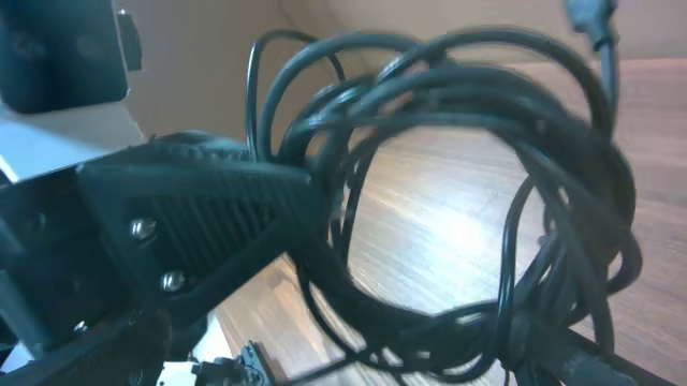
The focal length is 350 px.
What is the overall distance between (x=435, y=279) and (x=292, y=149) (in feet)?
1.512

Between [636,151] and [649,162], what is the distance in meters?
0.023

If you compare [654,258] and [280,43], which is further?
[280,43]

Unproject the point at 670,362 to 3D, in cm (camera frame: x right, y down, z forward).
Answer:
(30.0, 15.5, 31.4)

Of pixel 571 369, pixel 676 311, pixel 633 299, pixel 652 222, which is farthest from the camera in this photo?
pixel 652 222

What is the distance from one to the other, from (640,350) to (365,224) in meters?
0.425

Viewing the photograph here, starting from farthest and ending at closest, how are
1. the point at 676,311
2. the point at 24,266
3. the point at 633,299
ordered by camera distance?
the point at 633,299 > the point at 676,311 > the point at 24,266

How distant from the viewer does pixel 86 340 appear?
0.068 metres

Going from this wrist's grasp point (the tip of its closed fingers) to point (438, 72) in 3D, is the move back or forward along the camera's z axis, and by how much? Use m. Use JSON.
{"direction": "back", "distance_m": 0.017}

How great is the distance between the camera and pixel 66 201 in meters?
0.110

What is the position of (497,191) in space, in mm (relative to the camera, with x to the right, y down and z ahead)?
(242, -1, 533)

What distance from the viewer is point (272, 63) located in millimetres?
918

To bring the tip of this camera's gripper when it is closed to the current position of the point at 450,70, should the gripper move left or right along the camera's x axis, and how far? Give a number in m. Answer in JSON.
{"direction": "right", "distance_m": 0.025}

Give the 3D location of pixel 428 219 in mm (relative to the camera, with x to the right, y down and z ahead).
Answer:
(149, 45, 583)

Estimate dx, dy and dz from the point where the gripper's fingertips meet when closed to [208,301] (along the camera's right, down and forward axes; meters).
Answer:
(-0.045, 0.003, 0.025)

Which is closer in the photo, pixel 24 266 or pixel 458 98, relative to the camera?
pixel 458 98

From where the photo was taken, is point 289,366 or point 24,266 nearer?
point 24,266

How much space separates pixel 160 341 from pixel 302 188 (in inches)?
2.14

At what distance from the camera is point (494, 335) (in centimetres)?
9.1

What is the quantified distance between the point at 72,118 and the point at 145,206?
0.161 ft

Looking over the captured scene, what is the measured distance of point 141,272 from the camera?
0.118 metres

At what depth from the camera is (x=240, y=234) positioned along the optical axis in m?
0.109

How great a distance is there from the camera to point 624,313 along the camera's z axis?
354 mm

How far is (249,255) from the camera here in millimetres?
110

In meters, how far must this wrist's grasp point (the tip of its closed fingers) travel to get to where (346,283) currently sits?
0.023

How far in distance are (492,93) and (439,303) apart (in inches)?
17.76

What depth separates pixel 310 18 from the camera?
93.3 centimetres
